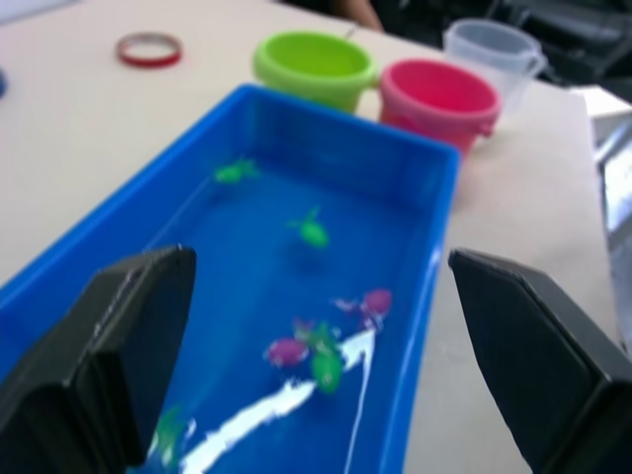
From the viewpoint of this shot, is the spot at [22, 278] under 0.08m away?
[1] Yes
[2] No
2
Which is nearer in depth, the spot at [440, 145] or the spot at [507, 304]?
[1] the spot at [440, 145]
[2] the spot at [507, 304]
2
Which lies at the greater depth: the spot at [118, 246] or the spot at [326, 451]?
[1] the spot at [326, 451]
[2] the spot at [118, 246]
2
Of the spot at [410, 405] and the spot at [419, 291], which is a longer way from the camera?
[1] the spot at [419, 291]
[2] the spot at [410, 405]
1
